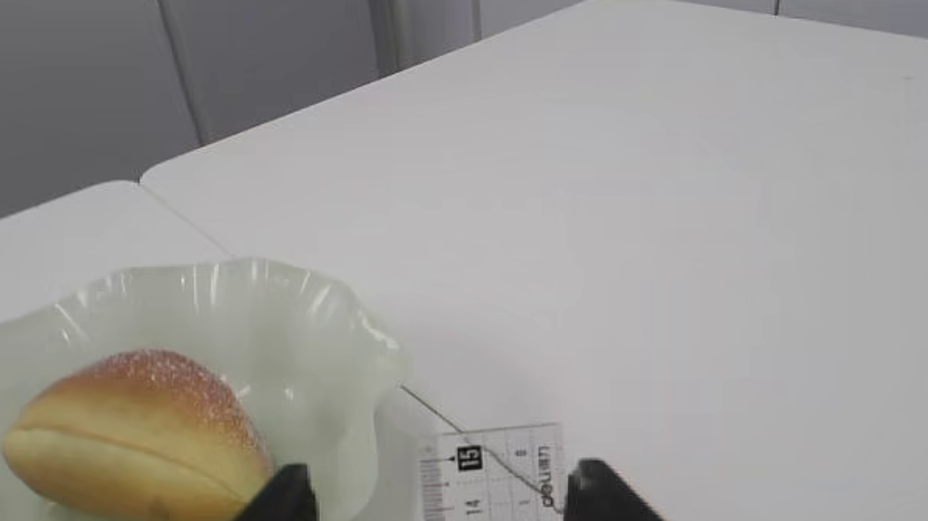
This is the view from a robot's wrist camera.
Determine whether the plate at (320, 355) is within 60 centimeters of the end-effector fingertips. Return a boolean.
True

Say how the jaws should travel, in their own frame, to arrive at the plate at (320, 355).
5.2 centimeters to the left, then 9.0 centimeters down, then 22.5 centimeters forward

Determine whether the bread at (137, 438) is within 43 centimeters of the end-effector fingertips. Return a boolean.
True

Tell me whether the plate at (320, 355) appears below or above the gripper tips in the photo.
Above

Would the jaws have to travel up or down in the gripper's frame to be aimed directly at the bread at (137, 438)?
Down

